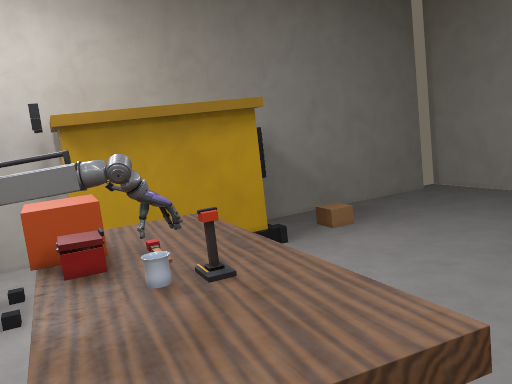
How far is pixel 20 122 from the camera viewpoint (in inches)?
202.34

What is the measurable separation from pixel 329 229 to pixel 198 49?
271.8 centimetres

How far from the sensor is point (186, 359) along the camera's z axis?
0.932 m

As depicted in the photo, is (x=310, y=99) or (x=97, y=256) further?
(x=310, y=99)

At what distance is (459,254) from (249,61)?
357.0cm

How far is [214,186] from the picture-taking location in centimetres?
473.8

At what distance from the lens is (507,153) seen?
21.355ft

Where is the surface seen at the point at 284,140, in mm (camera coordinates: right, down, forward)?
(387, -699, 6439)

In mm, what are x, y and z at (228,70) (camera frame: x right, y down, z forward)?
(-350, -1546, 6042)

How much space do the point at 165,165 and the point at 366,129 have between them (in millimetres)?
3545

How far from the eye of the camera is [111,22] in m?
5.433

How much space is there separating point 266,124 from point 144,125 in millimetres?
2251

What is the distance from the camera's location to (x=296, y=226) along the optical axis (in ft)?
19.062

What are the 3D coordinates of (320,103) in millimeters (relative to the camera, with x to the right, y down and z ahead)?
(899, -1234, 6619)

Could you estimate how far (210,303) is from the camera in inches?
48.13

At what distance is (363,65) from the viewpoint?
22.495 ft

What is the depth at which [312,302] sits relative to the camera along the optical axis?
3.772 feet

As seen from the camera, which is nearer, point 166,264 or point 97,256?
point 166,264

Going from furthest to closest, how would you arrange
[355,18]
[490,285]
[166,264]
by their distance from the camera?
[355,18] > [490,285] > [166,264]

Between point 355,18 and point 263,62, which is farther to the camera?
point 355,18

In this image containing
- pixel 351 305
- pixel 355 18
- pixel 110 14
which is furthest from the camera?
pixel 355 18

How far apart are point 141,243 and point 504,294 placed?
2.394 m

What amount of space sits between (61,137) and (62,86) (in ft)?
4.640
